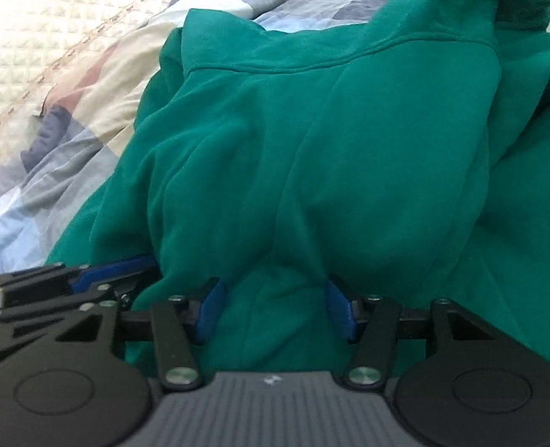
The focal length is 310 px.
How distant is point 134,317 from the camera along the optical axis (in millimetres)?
86

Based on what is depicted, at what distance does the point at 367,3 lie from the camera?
0.421 meters

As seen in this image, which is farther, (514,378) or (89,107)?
(89,107)

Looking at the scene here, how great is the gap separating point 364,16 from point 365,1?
77 mm

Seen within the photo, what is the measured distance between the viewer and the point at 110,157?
13.52 inches

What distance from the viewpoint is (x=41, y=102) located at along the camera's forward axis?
1.880 feet

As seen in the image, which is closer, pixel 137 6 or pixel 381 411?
pixel 381 411

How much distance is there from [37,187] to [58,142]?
4.97 inches

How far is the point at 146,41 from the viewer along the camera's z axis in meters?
0.441

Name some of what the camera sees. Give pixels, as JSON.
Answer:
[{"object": "patchwork quilt", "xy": [72, 136]}]

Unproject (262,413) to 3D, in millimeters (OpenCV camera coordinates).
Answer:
(-2, 34, 48)

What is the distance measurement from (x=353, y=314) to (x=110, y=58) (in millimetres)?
582

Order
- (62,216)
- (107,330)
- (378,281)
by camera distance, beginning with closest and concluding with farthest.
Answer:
(107,330) → (378,281) → (62,216)

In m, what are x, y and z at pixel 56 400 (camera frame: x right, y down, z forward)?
(-0.042, 0.034, 0.041)

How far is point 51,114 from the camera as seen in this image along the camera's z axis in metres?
0.449

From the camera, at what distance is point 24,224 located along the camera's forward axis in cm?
32.3

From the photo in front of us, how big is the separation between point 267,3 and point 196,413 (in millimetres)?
643

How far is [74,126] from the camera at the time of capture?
1.430 feet
